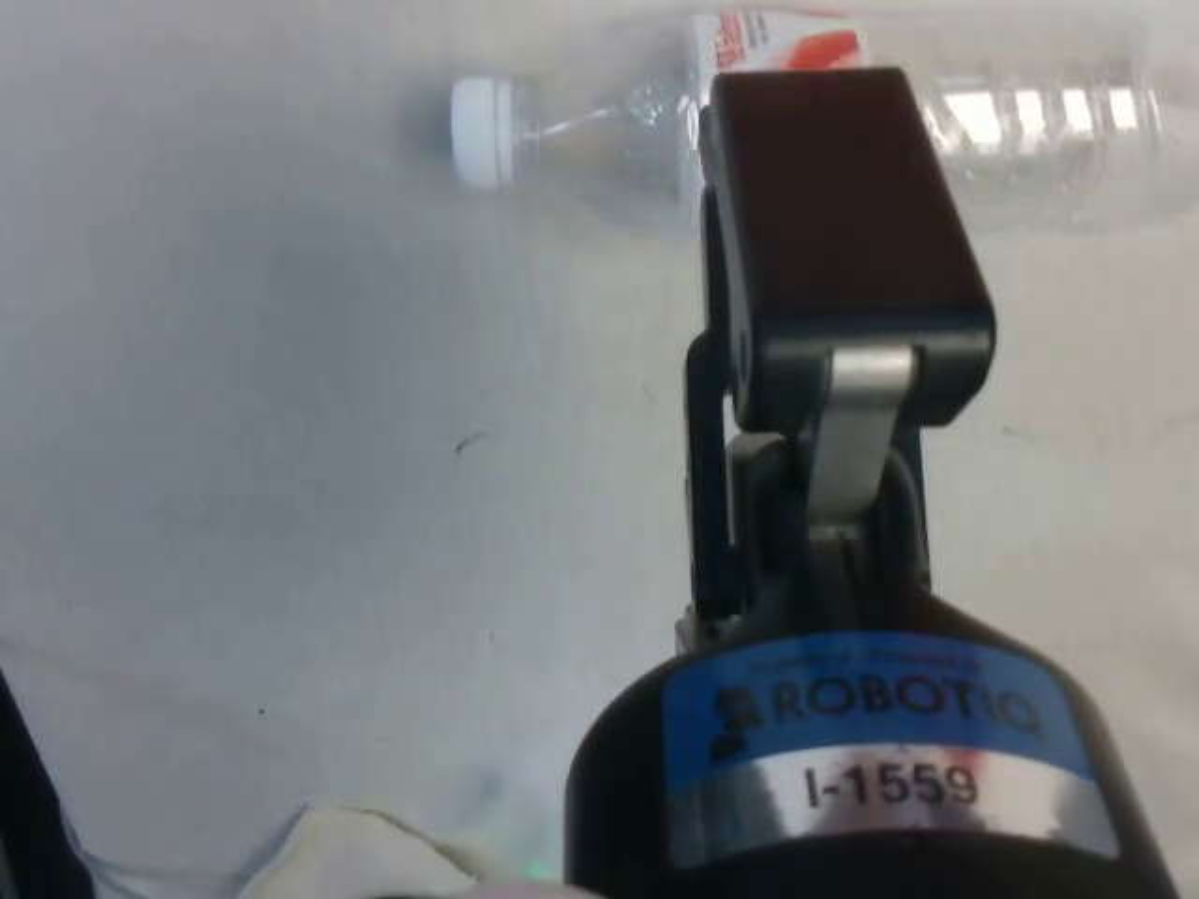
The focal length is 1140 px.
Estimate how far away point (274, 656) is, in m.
0.559
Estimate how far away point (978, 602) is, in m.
0.550
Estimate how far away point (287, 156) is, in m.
0.387
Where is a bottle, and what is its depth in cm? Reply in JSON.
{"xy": [1055, 132], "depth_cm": 32.5}
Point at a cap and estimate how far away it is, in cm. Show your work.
Pixel: (480, 103)
Edge pixels: (452, 132), (512, 132)
Size in the image = 512 - 452 = 60 px
Real size: about 1.8 cm
Depth = focal length * real size / size in the image = 1140 * 1.8 / 60 = 34.2 cm
